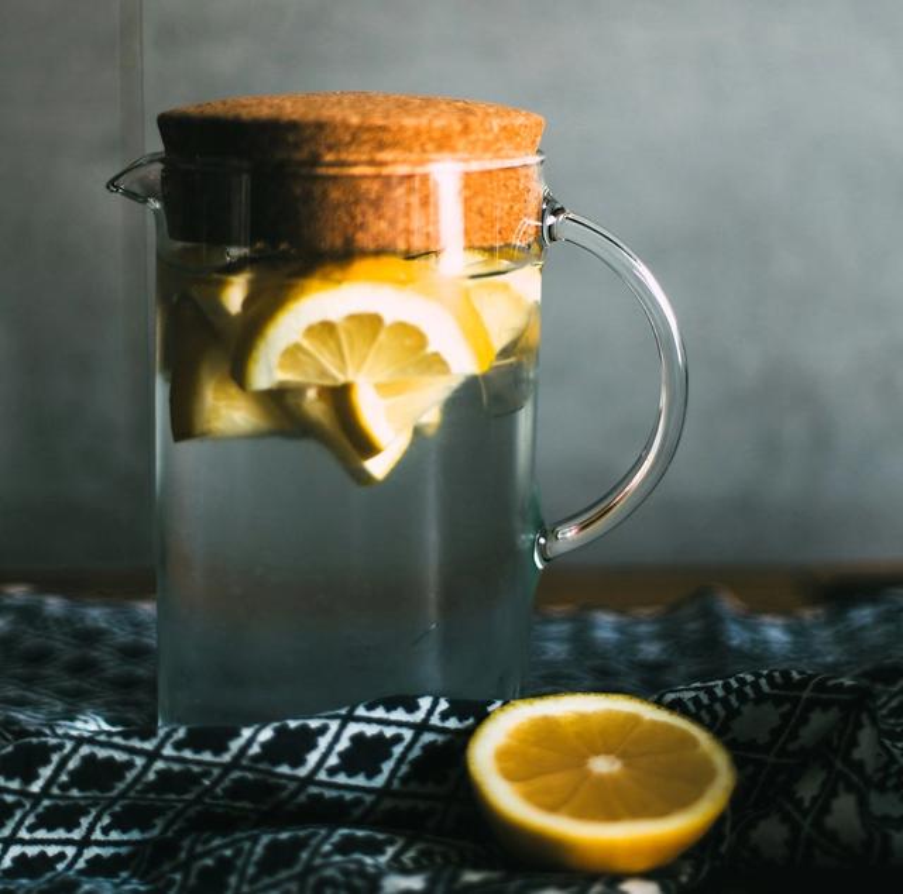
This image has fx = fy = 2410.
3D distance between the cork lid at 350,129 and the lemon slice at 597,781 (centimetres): 19
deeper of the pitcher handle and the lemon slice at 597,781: pitcher handle
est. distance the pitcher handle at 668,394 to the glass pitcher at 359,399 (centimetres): 11
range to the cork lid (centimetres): 65
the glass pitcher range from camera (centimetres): 67
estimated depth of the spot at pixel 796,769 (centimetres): 67
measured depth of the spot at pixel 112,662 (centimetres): 82
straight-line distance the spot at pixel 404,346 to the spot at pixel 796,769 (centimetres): 16
